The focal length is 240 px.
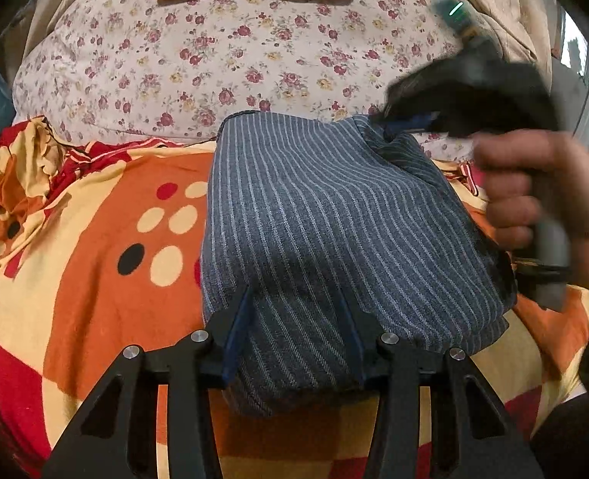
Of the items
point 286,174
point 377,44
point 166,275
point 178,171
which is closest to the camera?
point 166,275

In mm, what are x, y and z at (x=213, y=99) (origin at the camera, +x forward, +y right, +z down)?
(327, -134, -231)

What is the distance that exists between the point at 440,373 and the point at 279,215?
0.119m

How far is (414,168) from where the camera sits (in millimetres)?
207

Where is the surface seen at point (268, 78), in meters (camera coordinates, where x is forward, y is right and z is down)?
(0.328, -0.044, -0.269)

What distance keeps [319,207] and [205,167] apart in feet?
0.655

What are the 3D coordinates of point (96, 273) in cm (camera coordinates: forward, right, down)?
(14.2, -16.1, 2.8)

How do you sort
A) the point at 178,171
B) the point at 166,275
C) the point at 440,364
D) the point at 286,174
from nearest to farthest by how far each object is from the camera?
the point at 440,364 < the point at 166,275 < the point at 286,174 < the point at 178,171

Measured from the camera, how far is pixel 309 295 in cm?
11.3

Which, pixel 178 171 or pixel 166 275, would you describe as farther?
pixel 178 171

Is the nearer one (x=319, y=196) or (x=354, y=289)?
(x=354, y=289)

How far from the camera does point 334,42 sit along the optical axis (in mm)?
333

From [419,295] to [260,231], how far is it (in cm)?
9.6

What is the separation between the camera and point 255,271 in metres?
0.120

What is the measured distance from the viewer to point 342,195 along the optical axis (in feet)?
0.526

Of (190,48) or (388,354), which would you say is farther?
(190,48)

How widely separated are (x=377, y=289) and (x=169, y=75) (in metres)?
0.450

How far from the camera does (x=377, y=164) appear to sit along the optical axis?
8.29 inches

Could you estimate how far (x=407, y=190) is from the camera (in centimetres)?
16.7

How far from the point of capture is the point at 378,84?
0.356 metres

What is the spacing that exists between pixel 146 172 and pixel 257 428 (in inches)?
12.10

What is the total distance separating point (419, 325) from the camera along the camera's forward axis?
101 millimetres

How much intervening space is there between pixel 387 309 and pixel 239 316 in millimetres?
71
